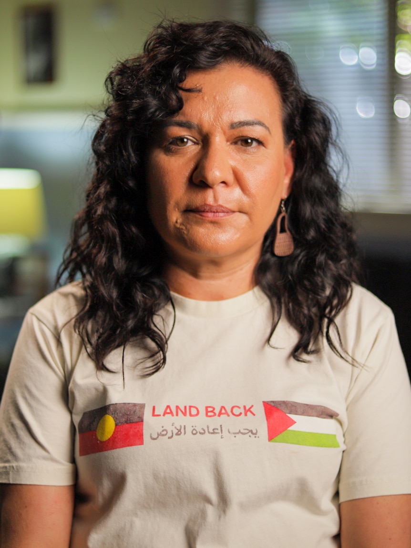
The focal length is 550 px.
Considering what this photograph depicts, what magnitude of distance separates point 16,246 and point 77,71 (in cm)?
113

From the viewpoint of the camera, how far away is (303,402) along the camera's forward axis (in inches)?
41.6

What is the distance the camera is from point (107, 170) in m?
1.19

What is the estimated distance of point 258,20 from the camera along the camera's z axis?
119 inches

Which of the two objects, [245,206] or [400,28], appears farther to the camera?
[400,28]

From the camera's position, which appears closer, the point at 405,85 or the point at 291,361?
the point at 291,361

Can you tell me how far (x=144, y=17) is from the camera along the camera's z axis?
3.11 meters

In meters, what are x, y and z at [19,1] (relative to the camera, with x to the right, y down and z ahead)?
(-1.16, -1.70, 3.45)

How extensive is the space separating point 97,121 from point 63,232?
2.36 m

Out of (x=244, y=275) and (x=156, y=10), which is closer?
(x=244, y=275)

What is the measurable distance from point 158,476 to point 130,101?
728 mm

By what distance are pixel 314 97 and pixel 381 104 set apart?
176 cm

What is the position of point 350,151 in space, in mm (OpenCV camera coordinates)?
(765, -647, 2912)

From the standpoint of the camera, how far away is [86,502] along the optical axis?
42.7 inches

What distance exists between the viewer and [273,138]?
1.11 metres

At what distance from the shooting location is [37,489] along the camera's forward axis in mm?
1055

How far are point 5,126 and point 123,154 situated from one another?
273 cm

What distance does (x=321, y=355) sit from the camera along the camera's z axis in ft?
3.66

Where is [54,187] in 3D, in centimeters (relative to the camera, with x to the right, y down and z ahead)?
(-96, -55, 349)

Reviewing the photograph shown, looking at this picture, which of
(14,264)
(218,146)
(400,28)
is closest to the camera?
(218,146)

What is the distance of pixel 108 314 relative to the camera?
115cm

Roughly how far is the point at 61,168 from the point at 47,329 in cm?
254

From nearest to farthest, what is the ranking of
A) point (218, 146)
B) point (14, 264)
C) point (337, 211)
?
1. point (218, 146)
2. point (337, 211)
3. point (14, 264)
